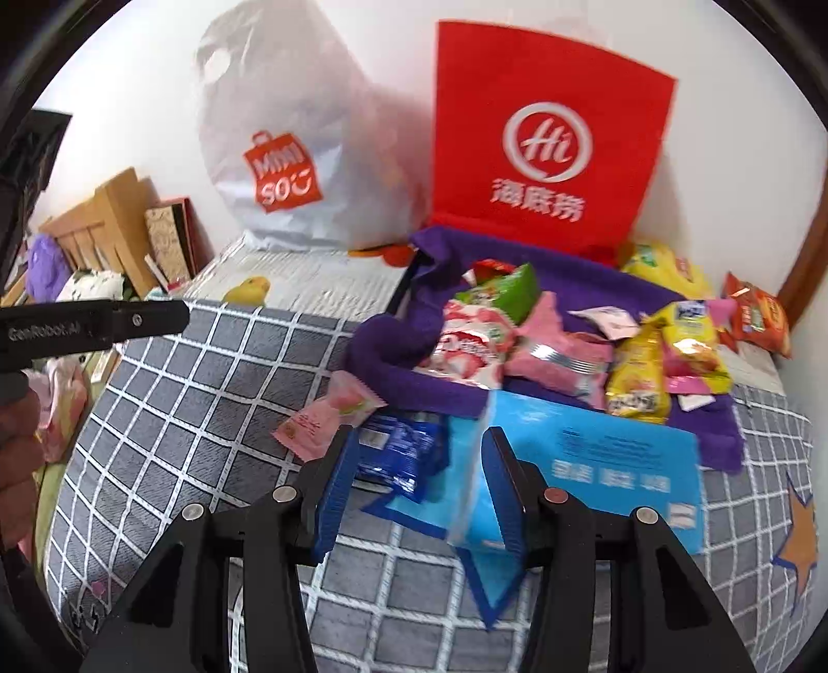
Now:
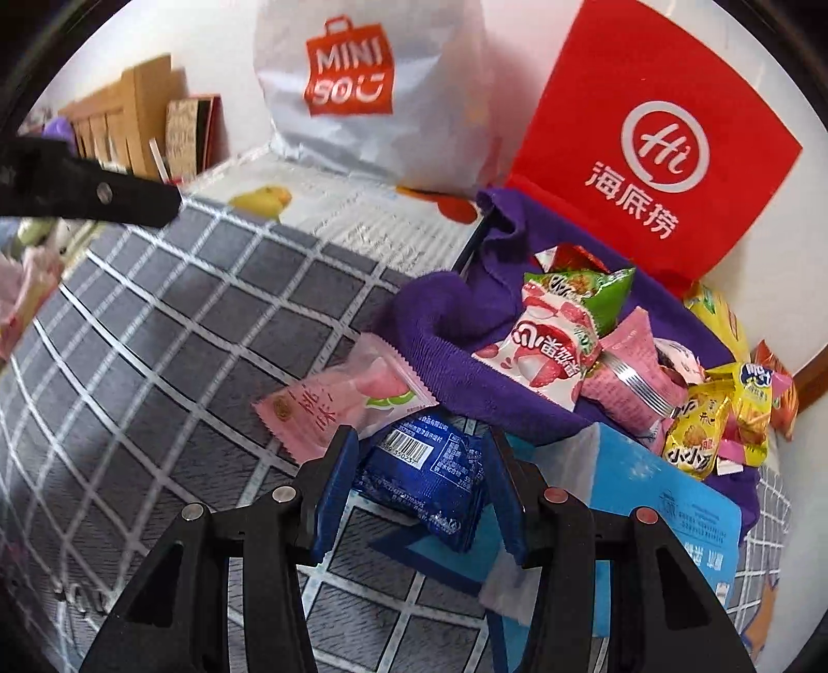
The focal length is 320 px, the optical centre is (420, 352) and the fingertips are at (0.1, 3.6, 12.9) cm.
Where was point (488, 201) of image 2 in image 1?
[415, 245]
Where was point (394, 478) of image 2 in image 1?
[365, 459]
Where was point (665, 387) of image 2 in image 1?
[575, 349]
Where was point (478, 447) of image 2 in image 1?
[423, 428]
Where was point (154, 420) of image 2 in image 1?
[207, 459]
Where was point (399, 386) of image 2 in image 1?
[358, 399]
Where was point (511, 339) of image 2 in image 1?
[438, 349]
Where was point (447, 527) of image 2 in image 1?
[407, 486]
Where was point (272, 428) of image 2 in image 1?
[287, 445]
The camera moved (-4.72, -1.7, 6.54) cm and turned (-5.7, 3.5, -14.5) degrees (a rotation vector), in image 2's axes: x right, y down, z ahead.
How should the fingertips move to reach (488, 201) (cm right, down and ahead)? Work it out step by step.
Match in image 1: (415, 245)
Lens distortion: too large to triangulate
Depth by eye ≈ 24.8 cm
Right of the camera ≈ 5.8 cm
Down from the camera ≈ -12.9 cm
From the fingertips = (right, down, depth) − fingertips = (5.8, -12.9, 24.8) − (0.1, 3.6, 12.9) = (5.7, -16.5, 11.9) cm
Would the fingertips close on that exact spot? no
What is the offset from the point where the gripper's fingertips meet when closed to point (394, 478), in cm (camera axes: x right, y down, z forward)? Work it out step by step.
Match in image 1: (365, 459)
Lens distortion: small
Corrected for the turn = (365, 459) rotated by (5.7, -3.5, 14.5) degrees = (326, 407)
Parallax in y = 407 − 478 = -71 px
Pixels from centre = 407 − 352 = 55 px
Depth = (focal length × move down − pixels from centre × move ahead) ÷ parallax = (320 × (-1.7) − 55 × 6.54) ÷ (-71) = (-544 − 359.7) ÷ (-71) = -903.7 ÷ (-71) = 12.7 cm
Right of the camera ≈ -1.1 cm
Down from the camera ≈ 5.3 cm
From the fingertips = (right, down, depth) − fingertips = (-1.1, 5.3, 12.7) − (0.1, 3.6, 12.9) = (-1.2, 1.7, -0.2) cm
Would the fingertips close on that exact spot? maybe
